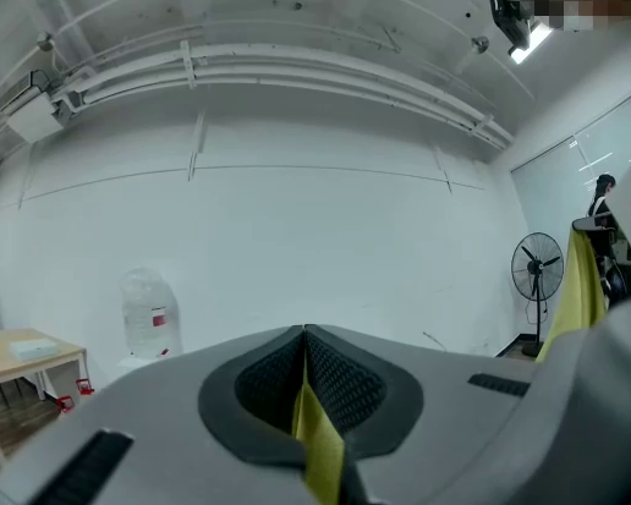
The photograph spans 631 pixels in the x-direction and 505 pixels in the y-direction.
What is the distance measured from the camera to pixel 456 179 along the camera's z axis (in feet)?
6.011

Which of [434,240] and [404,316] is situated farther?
[434,240]

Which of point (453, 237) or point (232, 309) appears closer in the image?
point (232, 309)

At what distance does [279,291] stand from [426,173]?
72.11 inches

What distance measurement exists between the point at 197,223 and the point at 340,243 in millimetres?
990

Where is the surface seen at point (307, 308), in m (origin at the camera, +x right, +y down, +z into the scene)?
(-0.048, 0.363, 1.165)

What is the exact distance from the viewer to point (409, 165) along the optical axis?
1.635 m

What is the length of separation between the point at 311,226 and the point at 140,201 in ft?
4.187

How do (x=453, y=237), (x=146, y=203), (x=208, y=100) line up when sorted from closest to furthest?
(x=146, y=203) → (x=208, y=100) → (x=453, y=237)

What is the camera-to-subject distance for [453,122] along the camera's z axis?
1519 millimetres

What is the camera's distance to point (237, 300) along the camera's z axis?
41.88 inches

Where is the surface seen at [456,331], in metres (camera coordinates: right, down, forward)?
(1.318, 0.752, 1.458)

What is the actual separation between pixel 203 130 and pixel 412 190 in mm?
1926

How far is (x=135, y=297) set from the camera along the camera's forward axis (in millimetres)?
693

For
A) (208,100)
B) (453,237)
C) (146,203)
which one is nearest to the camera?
(146,203)

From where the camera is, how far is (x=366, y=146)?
1.537m

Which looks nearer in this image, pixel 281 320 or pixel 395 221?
pixel 281 320

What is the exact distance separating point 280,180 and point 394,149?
1.221 meters

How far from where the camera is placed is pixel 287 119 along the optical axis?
1383mm

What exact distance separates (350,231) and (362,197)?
31.9 cm

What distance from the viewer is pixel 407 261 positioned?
1422 millimetres

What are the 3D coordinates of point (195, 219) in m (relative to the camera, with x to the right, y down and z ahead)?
(-0.798, -0.212, 1.061)

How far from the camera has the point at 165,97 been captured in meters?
1.101
